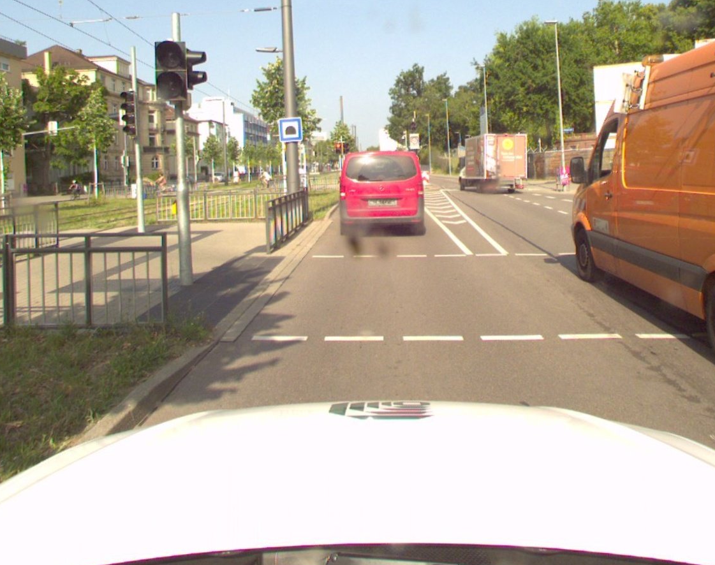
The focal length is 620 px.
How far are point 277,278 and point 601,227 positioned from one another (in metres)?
4.24

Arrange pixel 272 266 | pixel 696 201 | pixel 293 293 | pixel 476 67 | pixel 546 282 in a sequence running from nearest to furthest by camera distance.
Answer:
pixel 696 201 < pixel 293 293 < pixel 546 282 < pixel 272 266 < pixel 476 67

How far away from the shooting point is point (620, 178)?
654cm

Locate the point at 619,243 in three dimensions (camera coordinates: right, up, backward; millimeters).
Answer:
(2806, 412, -6553)

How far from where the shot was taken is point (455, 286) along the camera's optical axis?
794cm

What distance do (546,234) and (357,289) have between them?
21.6 ft

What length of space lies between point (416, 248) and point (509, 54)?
5872 centimetres

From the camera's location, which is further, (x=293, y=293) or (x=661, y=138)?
(x=293, y=293)

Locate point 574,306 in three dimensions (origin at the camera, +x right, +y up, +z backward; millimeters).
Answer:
(2322, -236, -6691)

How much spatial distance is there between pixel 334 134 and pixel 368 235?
141 feet

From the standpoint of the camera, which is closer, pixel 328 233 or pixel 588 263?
pixel 588 263

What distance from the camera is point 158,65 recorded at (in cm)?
749

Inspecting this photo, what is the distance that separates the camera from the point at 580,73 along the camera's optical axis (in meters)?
59.1

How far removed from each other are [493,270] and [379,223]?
419 centimetres

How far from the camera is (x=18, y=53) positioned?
59322 mm

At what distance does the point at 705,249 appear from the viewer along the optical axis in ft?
15.6

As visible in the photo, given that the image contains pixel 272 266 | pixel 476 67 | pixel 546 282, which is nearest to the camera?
pixel 546 282

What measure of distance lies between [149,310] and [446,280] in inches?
157

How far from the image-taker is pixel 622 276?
6.84 m

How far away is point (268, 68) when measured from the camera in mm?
24631

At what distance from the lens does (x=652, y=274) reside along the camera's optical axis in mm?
5862

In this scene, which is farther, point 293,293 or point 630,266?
point 293,293

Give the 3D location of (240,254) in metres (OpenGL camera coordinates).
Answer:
(-2.03, 0.50, -10.95)
